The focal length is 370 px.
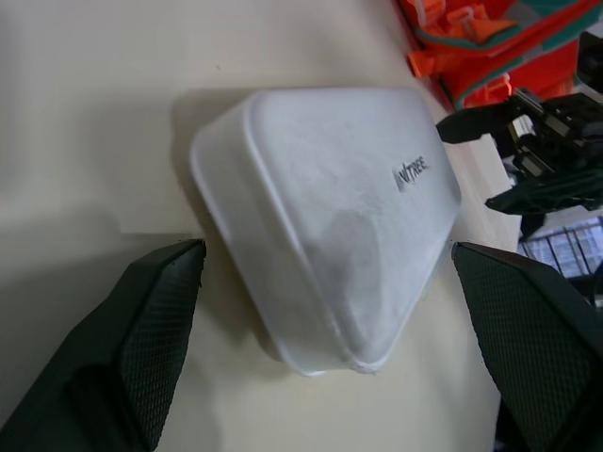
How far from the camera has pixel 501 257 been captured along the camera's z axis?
0.082 metres

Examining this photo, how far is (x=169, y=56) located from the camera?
108 mm

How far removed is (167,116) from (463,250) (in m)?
0.087

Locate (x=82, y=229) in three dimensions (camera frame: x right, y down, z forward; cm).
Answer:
(-4.8, 0.0, 8.0)

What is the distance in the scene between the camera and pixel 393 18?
33.6 cm

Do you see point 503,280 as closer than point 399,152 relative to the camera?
Yes

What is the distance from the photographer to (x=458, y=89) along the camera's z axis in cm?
38.4

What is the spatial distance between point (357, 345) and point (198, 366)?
0.131 feet

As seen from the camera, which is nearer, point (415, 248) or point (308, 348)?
point (308, 348)

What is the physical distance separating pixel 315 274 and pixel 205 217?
0.036 m

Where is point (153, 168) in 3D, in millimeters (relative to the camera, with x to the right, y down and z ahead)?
(-38, -15, 95)

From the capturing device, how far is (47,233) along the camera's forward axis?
0.246ft

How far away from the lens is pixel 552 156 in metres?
0.228

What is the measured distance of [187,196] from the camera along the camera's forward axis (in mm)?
102

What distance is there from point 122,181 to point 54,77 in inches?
1.05

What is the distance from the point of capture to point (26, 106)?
7.7cm

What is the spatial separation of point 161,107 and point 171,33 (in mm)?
27

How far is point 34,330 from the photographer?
0.071 metres

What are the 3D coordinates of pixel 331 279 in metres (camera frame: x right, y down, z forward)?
(0.007, 0.013, 0.093)

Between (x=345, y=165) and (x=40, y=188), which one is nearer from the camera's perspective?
(x=40, y=188)
